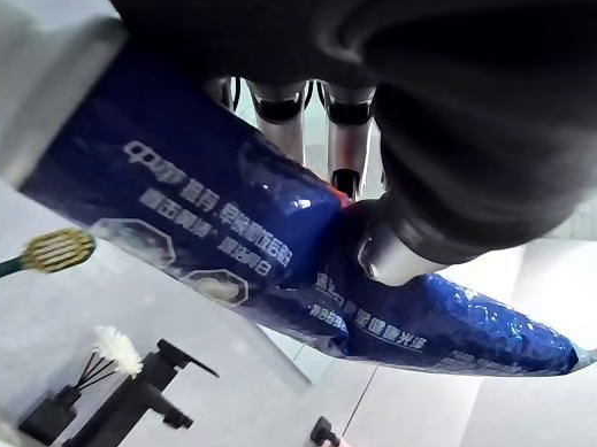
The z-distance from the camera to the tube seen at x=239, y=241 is 9.6 centimeters.
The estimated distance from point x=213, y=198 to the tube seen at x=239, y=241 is 1.4 centimeters.
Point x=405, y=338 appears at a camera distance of 11.0 centimeters.
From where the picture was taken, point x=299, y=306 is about 10.6 centimeters away.
